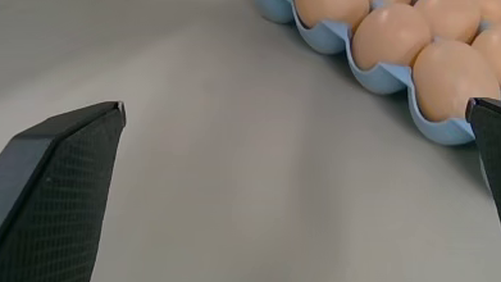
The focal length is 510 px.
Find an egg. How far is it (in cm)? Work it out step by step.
Location: (452, 73)
Opposite edges: (418, 95), (485, 61)
Size in the image = sqrt((485 - 418)**2 + (95 - 61)**2) = 75 px
Real size ~ 4.2 cm
Distance from the camera = focal length * real size / size in the image = 510 * 4.2 / 75 = 28.6 cm
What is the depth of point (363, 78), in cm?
29.3
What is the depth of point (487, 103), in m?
0.100
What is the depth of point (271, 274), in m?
0.196
